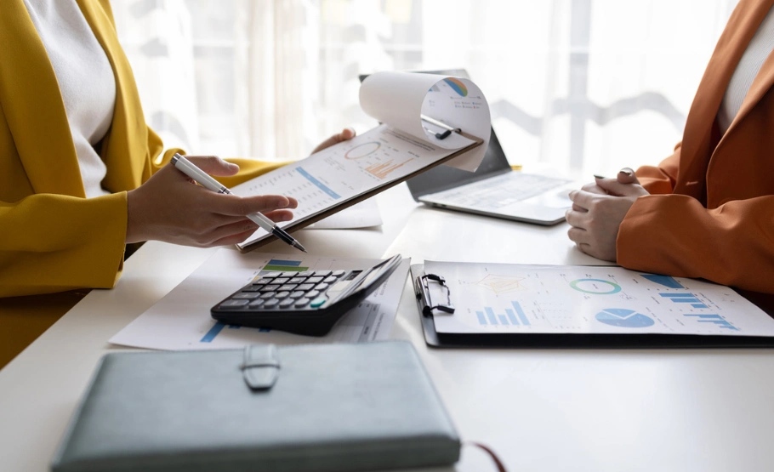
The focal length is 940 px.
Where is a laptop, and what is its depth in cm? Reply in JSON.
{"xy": [492, 186], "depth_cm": 112.9}
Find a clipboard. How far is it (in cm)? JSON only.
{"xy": [366, 193], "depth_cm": 87.6}
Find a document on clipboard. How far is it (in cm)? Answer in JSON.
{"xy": [382, 149], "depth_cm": 98.2}
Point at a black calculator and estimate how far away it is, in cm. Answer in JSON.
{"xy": [302, 298], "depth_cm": 72.3}
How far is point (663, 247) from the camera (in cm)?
83.1
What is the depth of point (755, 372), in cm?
68.1
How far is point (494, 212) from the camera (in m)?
1.01
